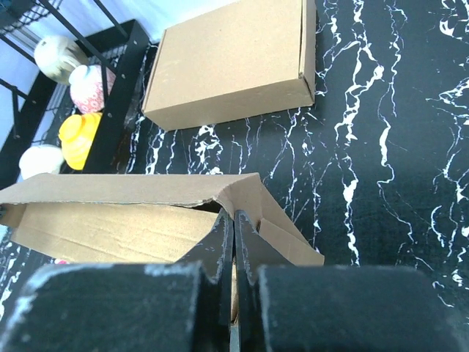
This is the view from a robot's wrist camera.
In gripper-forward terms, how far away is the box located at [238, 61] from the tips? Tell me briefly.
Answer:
29.9 centimetres or so.
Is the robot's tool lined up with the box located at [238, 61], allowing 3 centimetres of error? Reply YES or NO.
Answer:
NO.
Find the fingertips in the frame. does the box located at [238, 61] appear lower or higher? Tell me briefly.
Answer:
The box located at [238, 61] is higher in the frame.
